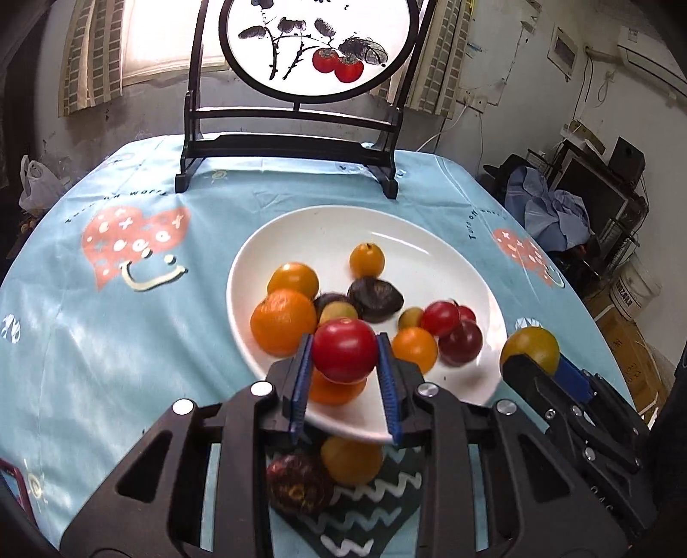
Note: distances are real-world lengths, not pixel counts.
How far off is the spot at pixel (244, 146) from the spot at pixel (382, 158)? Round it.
~24 cm
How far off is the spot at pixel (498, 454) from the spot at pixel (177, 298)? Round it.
~25 cm
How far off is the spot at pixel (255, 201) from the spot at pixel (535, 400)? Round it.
~35 cm
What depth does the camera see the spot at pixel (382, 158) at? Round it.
~45 cm
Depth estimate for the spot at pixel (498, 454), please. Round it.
~5 cm
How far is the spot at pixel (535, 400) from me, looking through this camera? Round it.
~9 cm
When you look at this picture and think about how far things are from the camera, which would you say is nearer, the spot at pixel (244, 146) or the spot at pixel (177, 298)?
The spot at pixel (177, 298)
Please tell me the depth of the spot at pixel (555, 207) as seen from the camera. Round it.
~88 cm
